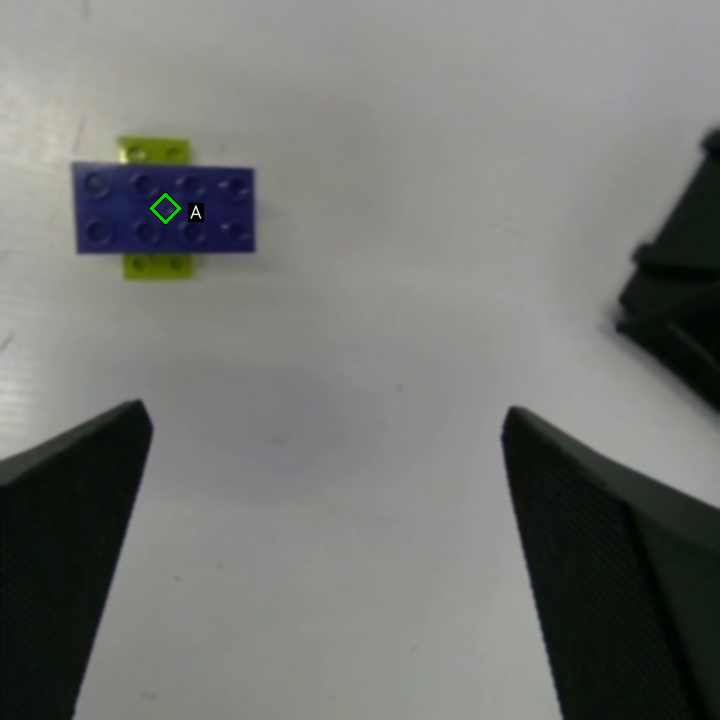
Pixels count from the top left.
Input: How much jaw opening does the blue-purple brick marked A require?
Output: Roughly 3.1 cm
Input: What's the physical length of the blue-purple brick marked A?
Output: Roughly 6.3 cm
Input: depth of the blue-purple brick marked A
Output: Roughly 22.1 cm
